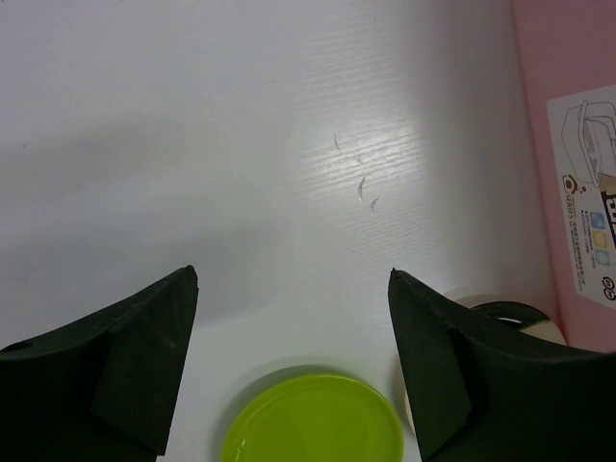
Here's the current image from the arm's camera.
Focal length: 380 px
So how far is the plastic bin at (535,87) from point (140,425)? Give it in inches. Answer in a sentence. The distance is about 12.3 in.
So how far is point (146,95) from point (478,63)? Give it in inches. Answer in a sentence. The distance is about 9.4 in.
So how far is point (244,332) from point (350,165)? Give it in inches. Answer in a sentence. The distance is about 5.9 in.
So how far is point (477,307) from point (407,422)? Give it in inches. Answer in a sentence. The distance is about 4.7 in.
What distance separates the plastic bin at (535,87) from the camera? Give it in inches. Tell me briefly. 10.7 in.
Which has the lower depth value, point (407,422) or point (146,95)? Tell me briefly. Looks like point (146,95).
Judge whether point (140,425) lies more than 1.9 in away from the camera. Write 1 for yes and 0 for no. 1
